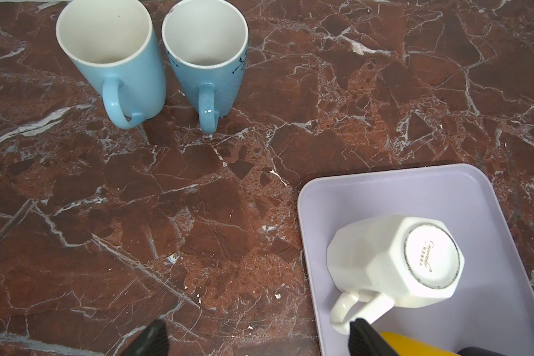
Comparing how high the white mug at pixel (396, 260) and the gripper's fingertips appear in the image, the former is higher.
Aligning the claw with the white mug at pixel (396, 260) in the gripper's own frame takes 4.2 in to the right and 1.7 in down.
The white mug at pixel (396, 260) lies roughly 5.7 in from the fingertips.
